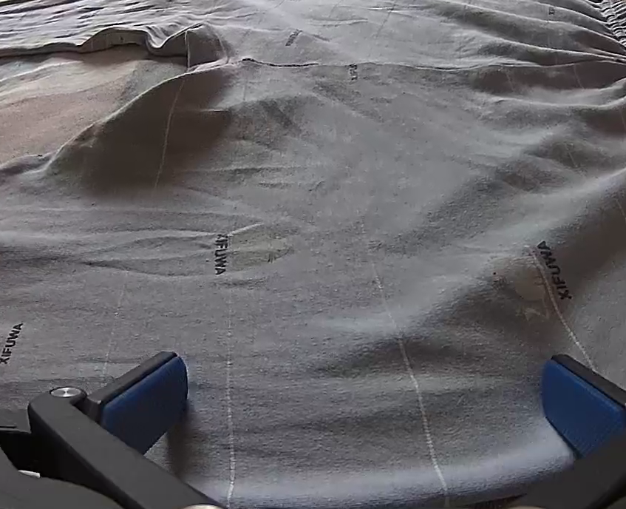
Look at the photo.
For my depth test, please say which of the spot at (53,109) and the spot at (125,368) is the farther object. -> spot at (53,109)
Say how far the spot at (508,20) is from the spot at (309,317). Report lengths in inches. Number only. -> 9.0
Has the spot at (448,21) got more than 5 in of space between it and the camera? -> Yep.
